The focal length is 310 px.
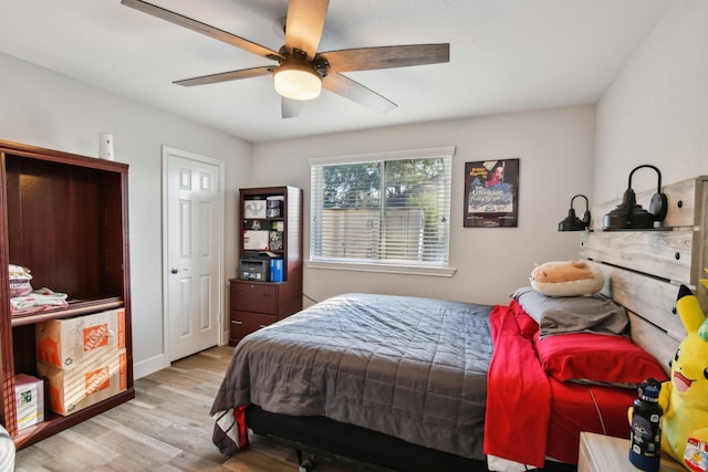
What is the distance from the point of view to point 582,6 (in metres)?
1.53

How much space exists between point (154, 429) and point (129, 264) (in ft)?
4.23

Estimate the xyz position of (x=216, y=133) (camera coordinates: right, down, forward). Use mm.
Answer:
(-1584, -1183, 3594)

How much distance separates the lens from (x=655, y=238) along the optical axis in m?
1.46

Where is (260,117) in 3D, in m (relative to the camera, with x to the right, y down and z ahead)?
(-0.94, -1.19, 3.15)

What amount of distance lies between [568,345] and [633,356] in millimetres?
233

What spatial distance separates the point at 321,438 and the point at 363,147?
2800mm

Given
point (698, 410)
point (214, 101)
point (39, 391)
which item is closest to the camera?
point (698, 410)

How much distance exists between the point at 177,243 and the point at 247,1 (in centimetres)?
242

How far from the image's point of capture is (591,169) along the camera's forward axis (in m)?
2.74

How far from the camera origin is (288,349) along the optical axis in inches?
71.2

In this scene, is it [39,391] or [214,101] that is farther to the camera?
[214,101]

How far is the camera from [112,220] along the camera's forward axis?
98.5 inches

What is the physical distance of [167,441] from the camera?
2006 mm

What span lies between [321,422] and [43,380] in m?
1.99

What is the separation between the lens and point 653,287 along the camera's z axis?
144 cm

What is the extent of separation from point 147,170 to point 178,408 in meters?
2.07

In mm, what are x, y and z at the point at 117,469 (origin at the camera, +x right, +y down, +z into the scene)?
(-1347, 1331, 1782)

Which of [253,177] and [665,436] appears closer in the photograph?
[665,436]

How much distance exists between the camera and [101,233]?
8.49 feet

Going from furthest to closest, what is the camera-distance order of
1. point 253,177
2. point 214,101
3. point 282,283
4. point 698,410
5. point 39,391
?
point 253,177 → point 282,283 → point 214,101 → point 39,391 → point 698,410

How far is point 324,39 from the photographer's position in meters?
1.83
